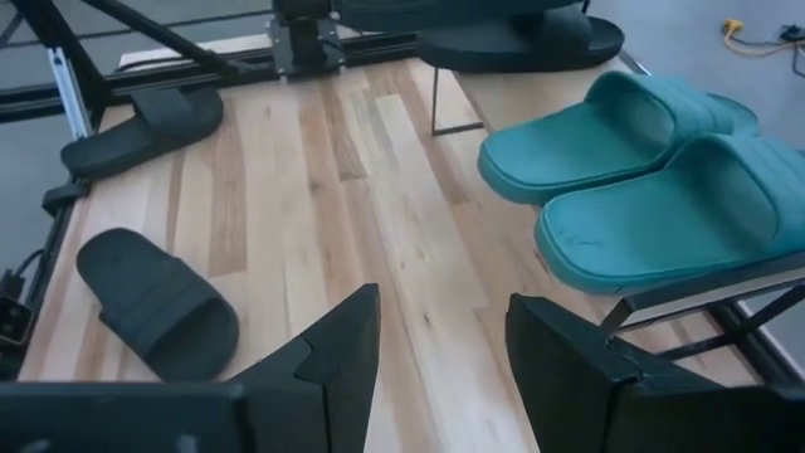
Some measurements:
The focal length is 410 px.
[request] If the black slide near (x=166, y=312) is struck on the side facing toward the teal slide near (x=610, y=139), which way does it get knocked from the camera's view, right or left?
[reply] left
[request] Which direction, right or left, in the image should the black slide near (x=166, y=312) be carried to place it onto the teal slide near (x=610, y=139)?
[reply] right
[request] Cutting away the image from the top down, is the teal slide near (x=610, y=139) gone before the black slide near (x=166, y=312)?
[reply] yes
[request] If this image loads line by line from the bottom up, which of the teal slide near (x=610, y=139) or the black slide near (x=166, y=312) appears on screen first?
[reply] the black slide
